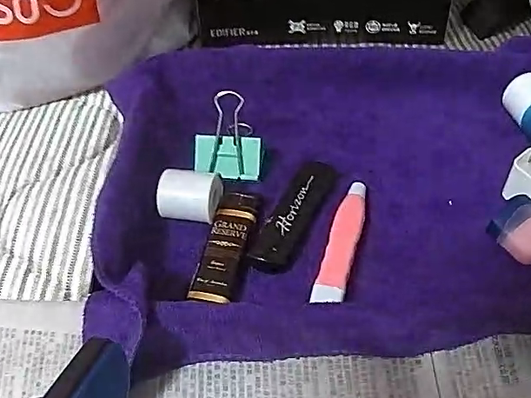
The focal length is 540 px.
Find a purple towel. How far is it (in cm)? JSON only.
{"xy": [421, 127], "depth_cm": 36.6}
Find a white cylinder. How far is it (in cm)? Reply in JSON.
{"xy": [189, 197], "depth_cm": 28.5}
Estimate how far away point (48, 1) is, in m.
0.289
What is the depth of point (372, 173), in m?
0.334
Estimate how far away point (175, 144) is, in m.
0.338
